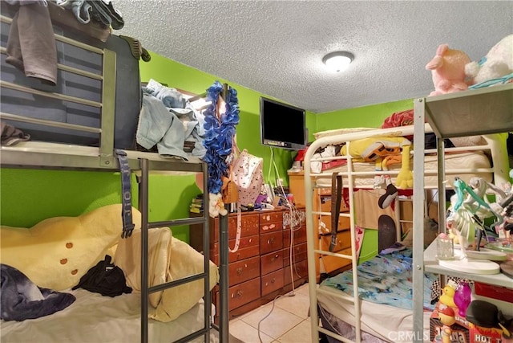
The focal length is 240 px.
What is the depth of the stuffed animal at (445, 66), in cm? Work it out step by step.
Opposite edges: (444, 44), (444, 94)
Physical size ≈ 22.0 cm
Size in pixels = 94 - 44 = 50 px
Depth = focal length * physical size / size in pixels = 240 * 22.0 / 50 = 105.6 cm
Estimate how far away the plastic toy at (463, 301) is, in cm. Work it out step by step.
Opposite edges: (468, 283), (459, 314)
Physical size ≈ 12.4 cm
Size in pixels = sqrt((468 - 459)^2 + (314 - 283)^2) = 32 px
Depth = focal length * physical size / size in pixels = 240 * 12.4 / 32 = 93.0 cm
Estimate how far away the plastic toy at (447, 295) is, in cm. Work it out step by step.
Opposite edges: (450, 280), (448, 306)
Physical size ≈ 10.5 cm
Size in pixels = sqrt((450 - 448)^2 + (306 - 280)^2) = 26 px
Depth = focal length * physical size / size in pixels = 240 * 10.5 / 26 = 96.9 cm
